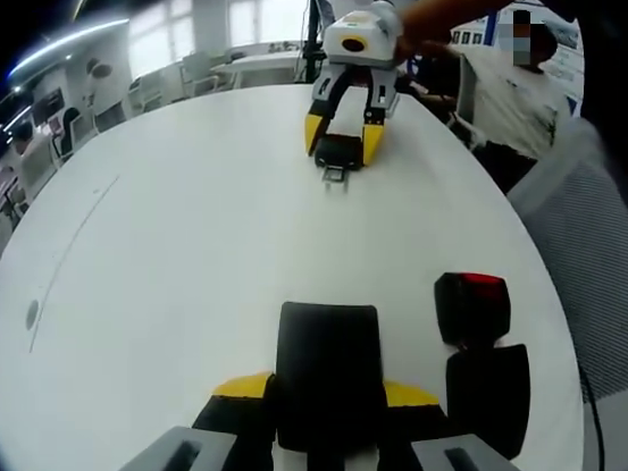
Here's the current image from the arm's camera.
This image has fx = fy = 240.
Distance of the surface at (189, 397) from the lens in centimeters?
10 centimetres

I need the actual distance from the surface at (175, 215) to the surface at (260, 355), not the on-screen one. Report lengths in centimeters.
16 centimetres

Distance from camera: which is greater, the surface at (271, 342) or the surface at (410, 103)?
the surface at (410, 103)

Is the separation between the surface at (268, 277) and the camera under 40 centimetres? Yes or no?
yes

